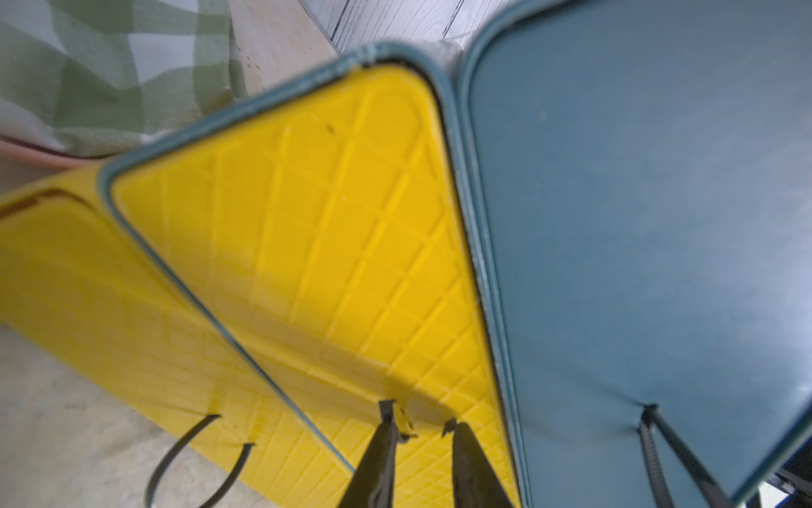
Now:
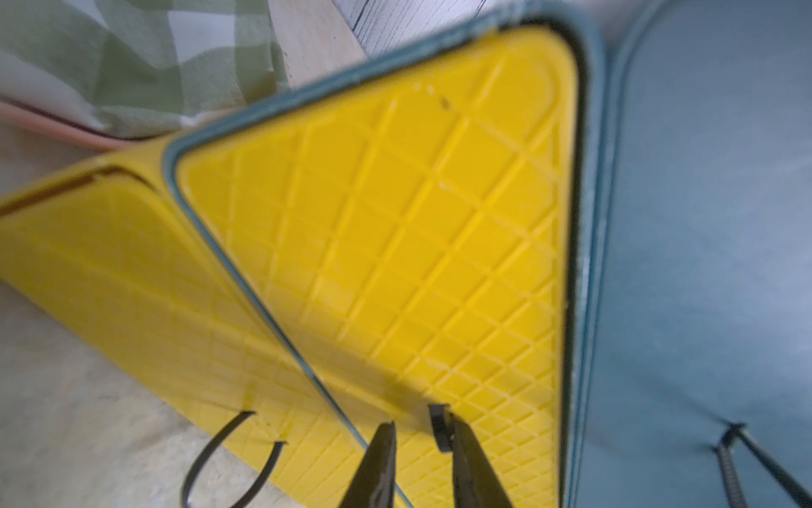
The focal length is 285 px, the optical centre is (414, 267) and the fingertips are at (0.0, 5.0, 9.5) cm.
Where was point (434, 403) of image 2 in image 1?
[383, 400]
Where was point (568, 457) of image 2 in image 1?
[513, 445]
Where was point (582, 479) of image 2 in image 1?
[530, 466]
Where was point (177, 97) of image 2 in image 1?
[138, 115]
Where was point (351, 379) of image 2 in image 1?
[303, 379]
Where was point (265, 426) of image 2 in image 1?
[232, 429]
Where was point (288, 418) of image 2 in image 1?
[252, 419]
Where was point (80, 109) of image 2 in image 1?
[40, 131]
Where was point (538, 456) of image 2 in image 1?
[488, 446]
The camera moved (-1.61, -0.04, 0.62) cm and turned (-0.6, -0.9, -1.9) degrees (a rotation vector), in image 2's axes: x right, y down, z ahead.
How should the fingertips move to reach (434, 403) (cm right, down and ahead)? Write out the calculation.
In image 1: (383, 400)
Lens distortion: small
Corrected for the turn = (383, 400) rotated by (0.6, 0.9, 1.9) degrees = (383, 395)
Parallax in x = 383 - 434 = -51 px
Pixels from centre = 383 - 414 = -31 px
Depth = (focal length * move right - pixels from centre * move ahead) / parallax = (285 * (-1.61) - (-31) * 0.62) / (-51) = (-458.85 - (-19.22)) / (-51) = -439.63 / (-51) = 8.6 cm
Right of the camera ≈ 0.6 cm
Down from the camera ≈ 3.8 cm
Offset = (right, down, depth) - fingertips = (0.6, 3.8, 8.6) - (0.0, 5.0, 9.5) = (0.6, -1.2, -0.9) cm
Is that point where the fingertips would close? maybe
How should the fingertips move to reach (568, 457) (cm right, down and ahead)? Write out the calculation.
In image 1: (513, 445)
Lens distortion: small
Corrected for the turn = (513, 445) rotated by (0.6, 0.9, 1.9) degrees = (511, 445)
Parallax in x = 511 - 568 = -57 px
Pixels from centre = 511 - 414 = 97 px
Depth = (focal length * move right - pixels from centre * move ahead) / parallax = (285 * (-1.61) - 97 * 0.62) / (-57) = (-458.85 - 60.14) / (-57) = -518.99 / (-57) = 9.1 cm
Right of the camera ≈ 4.9 cm
Down from the camera ≈ 5.7 cm
Offset = (right, down, depth) - fingertips = (4.9, 5.7, 9.1) - (0.0, 5.0, 9.5) = (4.9, 0.7, -0.4) cm
Is that point where the fingertips would close? maybe
